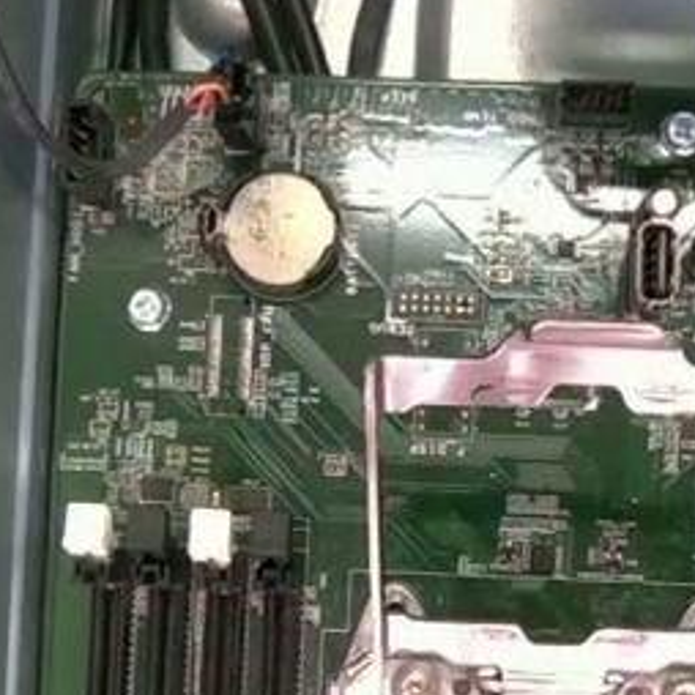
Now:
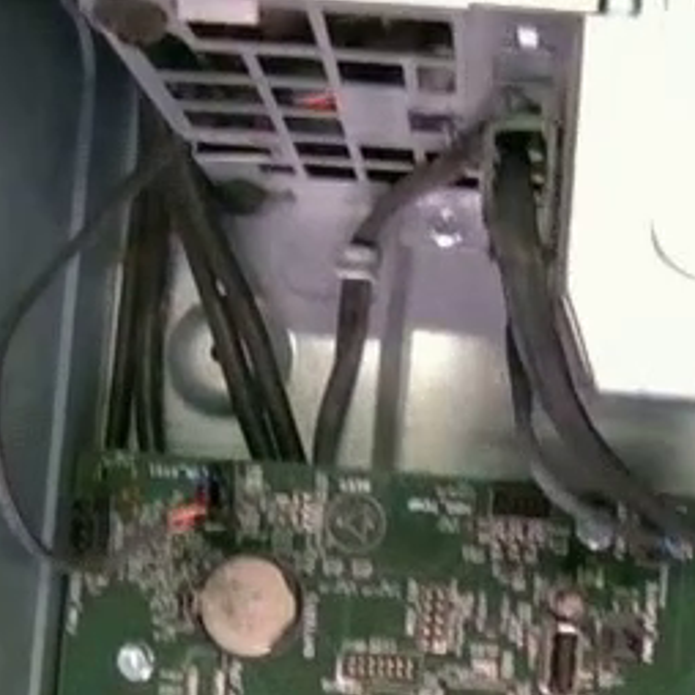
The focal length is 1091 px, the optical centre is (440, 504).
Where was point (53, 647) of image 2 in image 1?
[52, 296]
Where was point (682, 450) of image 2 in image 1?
out of view
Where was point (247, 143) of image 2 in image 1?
out of view
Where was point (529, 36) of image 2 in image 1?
out of view
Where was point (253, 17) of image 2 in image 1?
out of view
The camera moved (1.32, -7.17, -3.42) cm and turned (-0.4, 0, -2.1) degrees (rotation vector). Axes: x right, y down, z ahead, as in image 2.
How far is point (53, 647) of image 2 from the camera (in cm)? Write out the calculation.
Match in image 1: (52, 296)
Lens distortion: small
Corrected for the turn = (52, 296) rotated by (0.4, 0, 2.1) degrees = (59, 274)
Disparity in y = 274 − 647 = -373 px
Pixels from centre = 274 − 504 = -230 px
Depth = (focal length × move down − pixels from centre × move ahead) ÷ disparity = (1091 × (-7.17) − (-230) × (-3.42)) ÷ (-373) = (-7822.47 − 786.6) ÷ (-373) = -8609.07 ÷ (-373) = 23.1 cm
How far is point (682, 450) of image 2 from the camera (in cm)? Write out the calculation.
Match in image 1: out of view, so can't triangulate
Depth ≈ 24.2 cm
